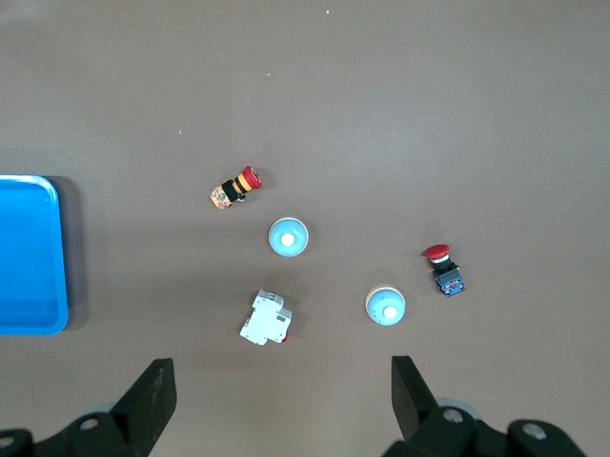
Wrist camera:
Query: How far is the white circuit breaker at (270, 321) displaced sideways from the gripper fingers? Use metres. A rough figure will do.
Result: The side offset from the fingertips to the white circuit breaker at (270, 321) works out to 0.04 m left.
Query: How much more forward travel do the fingers need to be level with the white circuit breaker at (270, 321)? Use metres. A rough figure will do.
Result: Along the gripper's pointing direction, the white circuit breaker at (270, 321) lies ahead of the fingertips by 0.41 m.
